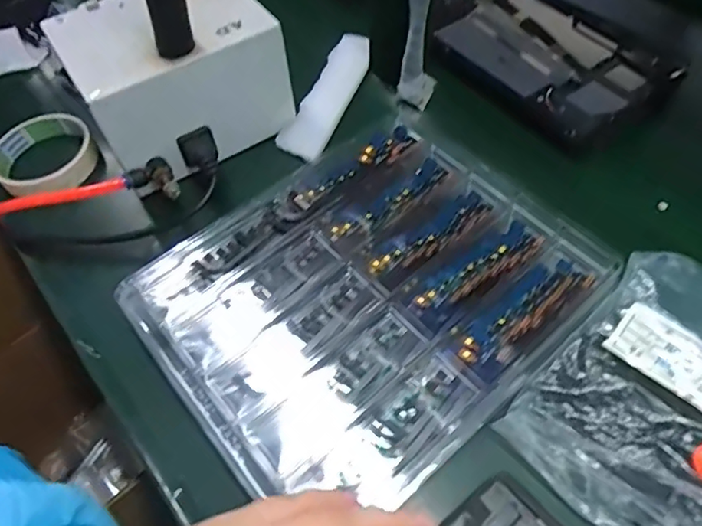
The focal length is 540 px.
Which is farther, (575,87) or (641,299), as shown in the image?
(575,87)

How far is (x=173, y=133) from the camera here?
1.394 feet

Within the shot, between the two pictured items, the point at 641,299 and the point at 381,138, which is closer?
the point at 641,299

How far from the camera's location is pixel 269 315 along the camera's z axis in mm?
352

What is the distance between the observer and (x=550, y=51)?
520 mm

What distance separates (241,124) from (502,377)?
29.4 centimetres

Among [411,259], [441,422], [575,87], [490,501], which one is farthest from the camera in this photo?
[575,87]

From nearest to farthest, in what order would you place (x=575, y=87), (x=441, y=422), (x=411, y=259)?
(x=441, y=422) < (x=411, y=259) < (x=575, y=87)

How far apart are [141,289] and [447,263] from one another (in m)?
0.214

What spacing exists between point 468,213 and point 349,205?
90mm

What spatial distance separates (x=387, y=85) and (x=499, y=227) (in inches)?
7.88

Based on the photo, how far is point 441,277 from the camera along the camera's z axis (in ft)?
1.208

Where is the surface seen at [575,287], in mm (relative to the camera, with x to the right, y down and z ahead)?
(152, 17, 364)

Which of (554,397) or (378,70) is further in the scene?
(378,70)

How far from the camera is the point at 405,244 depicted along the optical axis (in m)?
0.385

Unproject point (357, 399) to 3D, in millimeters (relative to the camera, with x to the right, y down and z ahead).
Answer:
(4, 82, 325)

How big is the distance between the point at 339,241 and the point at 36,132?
0.322 metres

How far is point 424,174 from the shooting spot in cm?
42.1

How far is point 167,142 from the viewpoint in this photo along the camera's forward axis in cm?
42.7

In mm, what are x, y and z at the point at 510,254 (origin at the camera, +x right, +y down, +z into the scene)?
(113, -6, 381)

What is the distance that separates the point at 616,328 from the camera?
1.109 ft

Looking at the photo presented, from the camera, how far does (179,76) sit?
392 millimetres

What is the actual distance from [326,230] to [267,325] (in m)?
0.085
